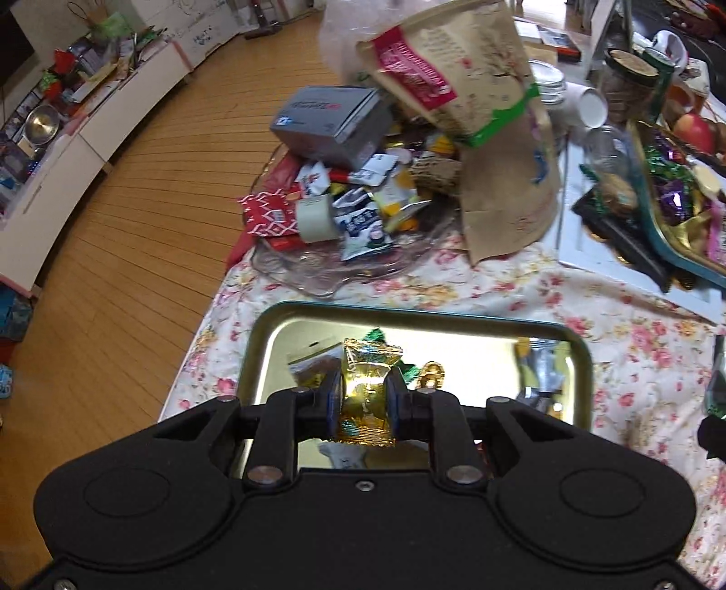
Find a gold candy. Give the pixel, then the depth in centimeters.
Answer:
(366, 386), 13.6 centimeters

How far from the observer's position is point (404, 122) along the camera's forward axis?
1.243 feet

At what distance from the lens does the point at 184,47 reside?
1.40 metres

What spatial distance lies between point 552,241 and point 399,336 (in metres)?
0.19

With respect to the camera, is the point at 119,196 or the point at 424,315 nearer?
the point at 424,315

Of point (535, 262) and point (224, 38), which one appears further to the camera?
point (224, 38)

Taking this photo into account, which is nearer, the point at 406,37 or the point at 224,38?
the point at 406,37

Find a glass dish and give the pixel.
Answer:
(317, 268)

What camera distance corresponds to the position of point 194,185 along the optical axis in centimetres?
97.4

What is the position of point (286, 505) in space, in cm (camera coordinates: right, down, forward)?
(-1.4, 3.8, 5.2)

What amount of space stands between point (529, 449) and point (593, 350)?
266mm

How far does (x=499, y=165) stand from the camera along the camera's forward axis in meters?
0.26

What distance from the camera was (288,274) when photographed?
33.0cm

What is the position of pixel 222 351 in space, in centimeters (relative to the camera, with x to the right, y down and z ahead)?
(-14.7, 5.6, 32.0)

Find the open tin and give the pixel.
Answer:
[585,363]

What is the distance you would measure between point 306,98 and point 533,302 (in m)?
0.33

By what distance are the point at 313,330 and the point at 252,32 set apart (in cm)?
222.3

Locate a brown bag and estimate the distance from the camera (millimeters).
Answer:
(499, 135), 244 millimeters

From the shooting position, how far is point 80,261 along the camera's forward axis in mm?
1006

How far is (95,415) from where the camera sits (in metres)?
0.70

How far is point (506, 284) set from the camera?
0.972 ft

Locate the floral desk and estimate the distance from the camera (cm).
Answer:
(635,344), 25.0 cm
